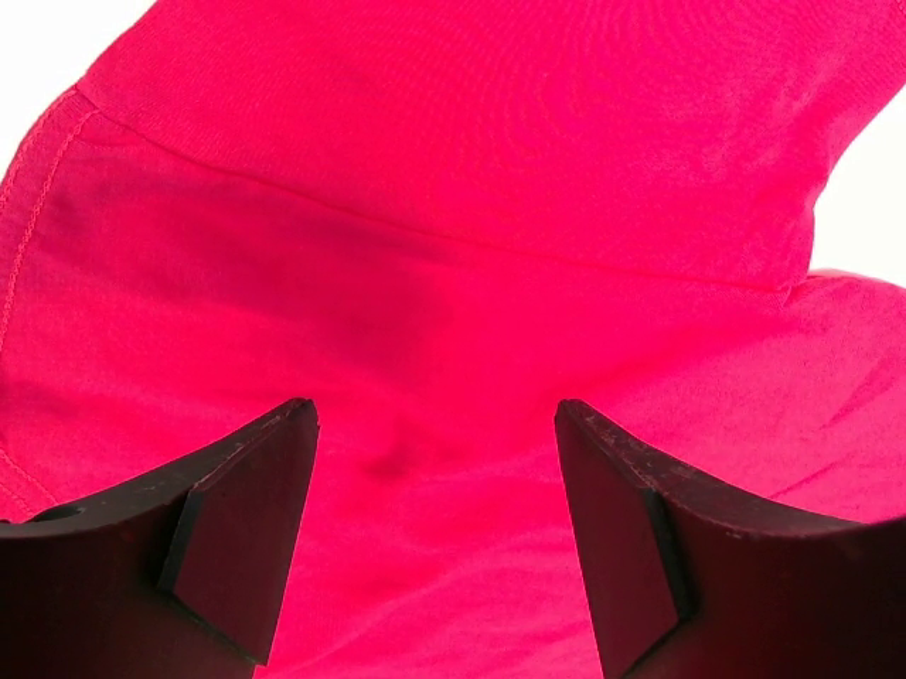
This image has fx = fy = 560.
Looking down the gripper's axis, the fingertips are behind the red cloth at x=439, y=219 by 1.6 inches.
